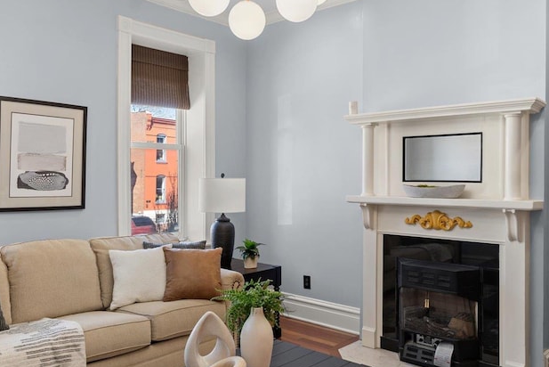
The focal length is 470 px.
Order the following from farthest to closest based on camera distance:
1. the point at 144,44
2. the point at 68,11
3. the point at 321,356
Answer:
the point at 144,44 → the point at 68,11 → the point at 321,356

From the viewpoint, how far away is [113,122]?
3.85 metres

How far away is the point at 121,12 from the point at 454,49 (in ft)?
8.64

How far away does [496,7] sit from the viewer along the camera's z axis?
10.2 ft

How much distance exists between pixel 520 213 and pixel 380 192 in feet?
3.31

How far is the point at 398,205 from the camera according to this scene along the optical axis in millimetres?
3500

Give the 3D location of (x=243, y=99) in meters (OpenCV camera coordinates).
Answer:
(-0.33, -0.88, 4.94)

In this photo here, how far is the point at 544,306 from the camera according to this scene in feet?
9.90

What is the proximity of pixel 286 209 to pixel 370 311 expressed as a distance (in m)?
1.37

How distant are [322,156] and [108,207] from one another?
1904mm

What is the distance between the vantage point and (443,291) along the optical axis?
322 cm

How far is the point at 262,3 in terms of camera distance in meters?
4.33

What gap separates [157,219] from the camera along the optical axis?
445cm

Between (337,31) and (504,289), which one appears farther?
(337,31)

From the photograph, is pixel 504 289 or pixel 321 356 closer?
pixel 321 356

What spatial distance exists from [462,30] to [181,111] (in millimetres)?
2666

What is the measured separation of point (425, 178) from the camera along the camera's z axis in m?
3.41

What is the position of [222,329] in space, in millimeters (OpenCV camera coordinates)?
(-221, 622, 2016)

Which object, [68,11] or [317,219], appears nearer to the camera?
[68,11]

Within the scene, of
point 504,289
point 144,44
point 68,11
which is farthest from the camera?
point 144,44

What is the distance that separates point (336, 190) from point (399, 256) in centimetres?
93

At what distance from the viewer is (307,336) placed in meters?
4.03

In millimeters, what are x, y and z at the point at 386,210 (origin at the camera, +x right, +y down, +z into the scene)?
(856, 207, 3586)
